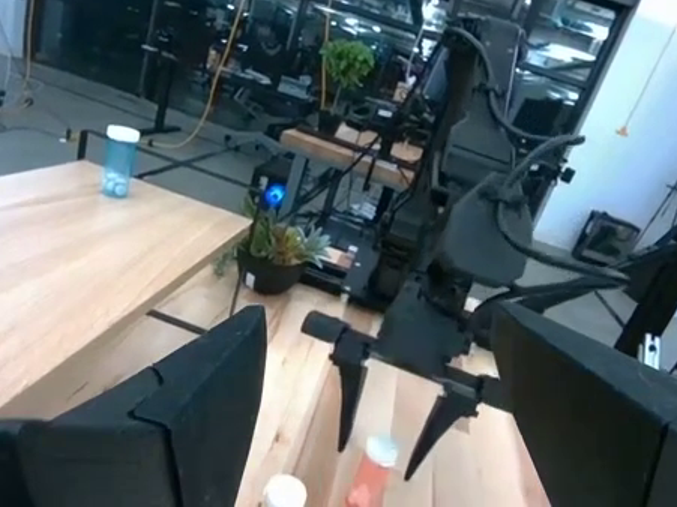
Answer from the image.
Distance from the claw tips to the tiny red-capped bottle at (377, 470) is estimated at 309 mm.
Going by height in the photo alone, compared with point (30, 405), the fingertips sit higher.
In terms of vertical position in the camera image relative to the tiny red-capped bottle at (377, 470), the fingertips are further up.
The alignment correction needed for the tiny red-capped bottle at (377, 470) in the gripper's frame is 22 mm to the right and 238 mm down.
